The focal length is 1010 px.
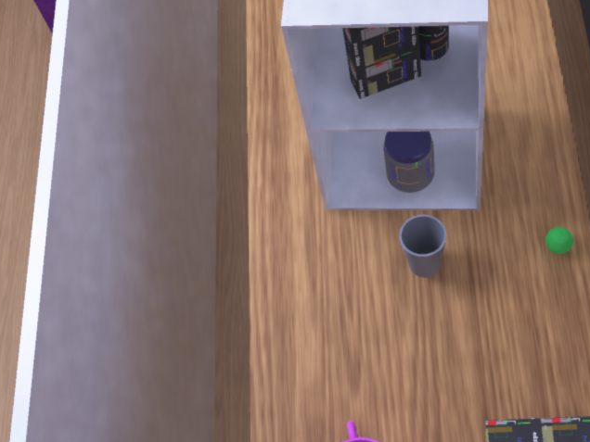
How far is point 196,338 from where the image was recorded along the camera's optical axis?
225.1 centimetres

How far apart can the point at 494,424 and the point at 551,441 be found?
0.253ft

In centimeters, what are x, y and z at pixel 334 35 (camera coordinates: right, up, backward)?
(5.6, 26.6, -144.9)

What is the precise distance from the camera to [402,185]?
60.80 inches

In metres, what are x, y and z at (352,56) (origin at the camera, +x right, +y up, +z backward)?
(0.074, 0.214, -1.318)

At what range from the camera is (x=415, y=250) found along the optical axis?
4.958 feet

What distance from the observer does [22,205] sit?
8.948 feet

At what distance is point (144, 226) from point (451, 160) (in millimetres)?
623

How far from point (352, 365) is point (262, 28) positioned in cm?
64.4

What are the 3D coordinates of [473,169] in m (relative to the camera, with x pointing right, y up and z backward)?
(0.278, 0.081, -1.568)

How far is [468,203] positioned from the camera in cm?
154.1

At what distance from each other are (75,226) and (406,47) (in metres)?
0.557

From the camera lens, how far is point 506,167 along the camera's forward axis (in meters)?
1.569

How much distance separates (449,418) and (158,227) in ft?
2.689

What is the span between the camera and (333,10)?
1186mm

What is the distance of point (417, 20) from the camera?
3.813 feet

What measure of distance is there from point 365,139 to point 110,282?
1.557 ft

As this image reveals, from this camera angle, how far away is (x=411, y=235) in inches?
58.10
